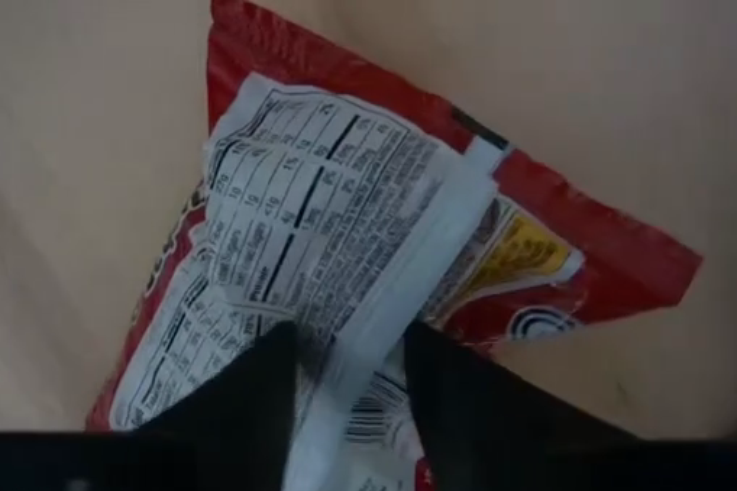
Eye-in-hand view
Q1. Should the arm shift up or down, in the image from its camera, to be aimed at the red Roast Beef Maruchan packet?
A) down B) up
A1. B

Q2. Tell me which way, left or right, the TCP should go for the red Roast Beef Maruchan packet.
A) right B) left
A2. A

